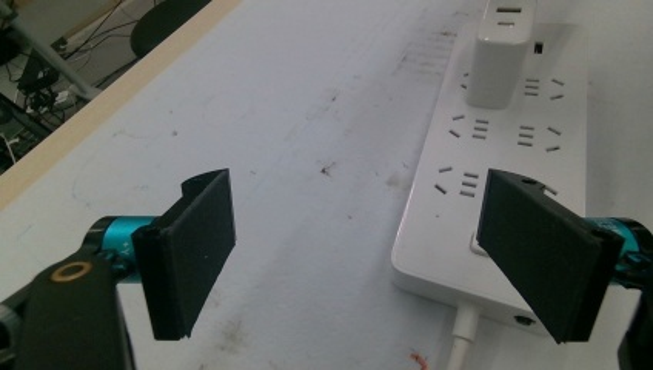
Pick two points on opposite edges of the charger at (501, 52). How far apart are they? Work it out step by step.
True size ≈ 2.5 cm
Opposite edges: (475, 47), (522, 56)
Apparent size = √((522 − 475)² + (56 − 47)²) = 48 px
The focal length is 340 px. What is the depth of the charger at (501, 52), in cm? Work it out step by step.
Depth = focal length × true size / apparent size = 340 × 2.5 / 48 = 17.7 cm
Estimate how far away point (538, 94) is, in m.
0.213
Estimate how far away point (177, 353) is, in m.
0.197
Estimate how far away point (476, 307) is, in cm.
16.3
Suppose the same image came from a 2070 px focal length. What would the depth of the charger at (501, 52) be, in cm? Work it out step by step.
Depth = focal length × true size / apparent size = 2070 × 2.5 / 48 = 107.8 cm
